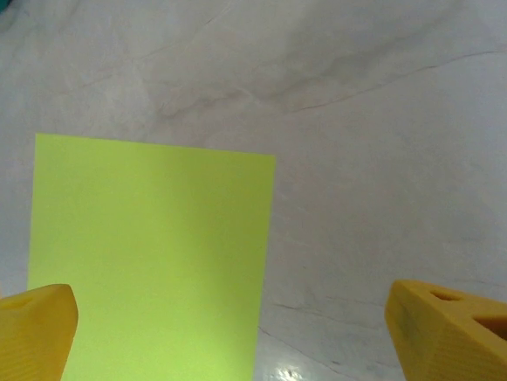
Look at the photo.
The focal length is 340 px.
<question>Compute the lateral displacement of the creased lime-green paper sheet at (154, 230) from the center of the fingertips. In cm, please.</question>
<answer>4.5 centimetres to the left</answer>
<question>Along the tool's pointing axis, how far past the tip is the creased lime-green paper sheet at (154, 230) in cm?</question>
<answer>10.3 centimetres</answer>
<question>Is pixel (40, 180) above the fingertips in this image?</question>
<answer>yes</answer>
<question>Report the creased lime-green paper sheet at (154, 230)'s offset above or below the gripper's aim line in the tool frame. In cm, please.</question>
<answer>5.1 centimetres down</answer>
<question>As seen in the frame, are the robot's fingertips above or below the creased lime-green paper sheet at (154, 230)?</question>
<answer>below</answer>
